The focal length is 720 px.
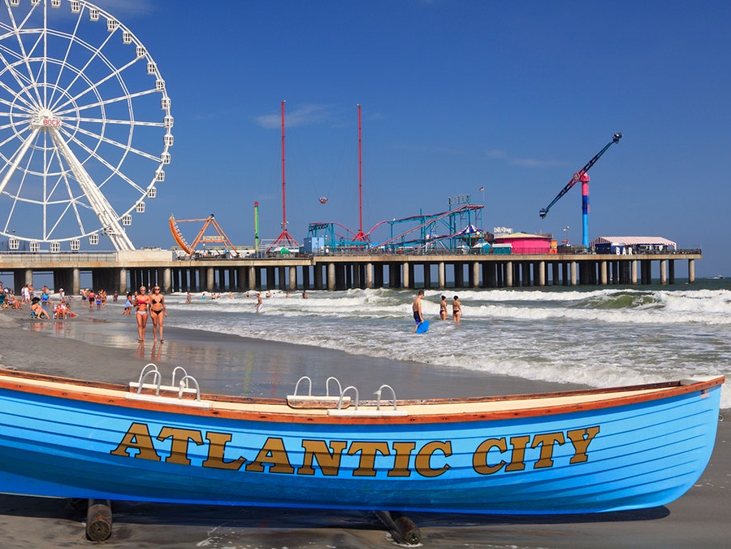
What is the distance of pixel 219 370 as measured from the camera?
1183cm

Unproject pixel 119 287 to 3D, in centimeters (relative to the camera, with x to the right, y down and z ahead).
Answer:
(-1910, 102, 5514)

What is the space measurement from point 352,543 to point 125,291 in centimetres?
5341

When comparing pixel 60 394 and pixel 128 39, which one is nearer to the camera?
pixel 60 394

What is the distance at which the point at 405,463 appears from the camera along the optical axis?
442 cm

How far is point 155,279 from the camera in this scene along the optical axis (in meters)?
62.6

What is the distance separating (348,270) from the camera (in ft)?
223

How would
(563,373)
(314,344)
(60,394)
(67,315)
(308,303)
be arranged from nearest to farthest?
(60,394), (563,373), (314,344), (67,315), (308,303)

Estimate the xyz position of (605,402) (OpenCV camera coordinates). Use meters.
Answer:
(1.49, 0.79, 4.53)

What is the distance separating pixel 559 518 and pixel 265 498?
202 centimetres

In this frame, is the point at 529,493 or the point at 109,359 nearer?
the point at 529,493

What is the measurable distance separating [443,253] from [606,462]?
2465 inches

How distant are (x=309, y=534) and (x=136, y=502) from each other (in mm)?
1357

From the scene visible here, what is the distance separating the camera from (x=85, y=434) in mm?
4313

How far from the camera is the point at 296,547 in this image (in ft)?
13.8

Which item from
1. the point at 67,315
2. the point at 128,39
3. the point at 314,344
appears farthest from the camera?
the point at 128,39

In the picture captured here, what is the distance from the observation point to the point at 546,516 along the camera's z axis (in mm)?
4996

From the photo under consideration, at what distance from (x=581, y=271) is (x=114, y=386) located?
78477 millimetres

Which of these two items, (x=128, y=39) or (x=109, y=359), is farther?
(x=128, y=39)

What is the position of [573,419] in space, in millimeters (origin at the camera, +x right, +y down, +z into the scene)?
(1290, 900, 4529)

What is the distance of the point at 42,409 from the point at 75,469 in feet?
1.52

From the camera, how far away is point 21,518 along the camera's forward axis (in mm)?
4588

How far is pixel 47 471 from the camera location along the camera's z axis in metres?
4.49
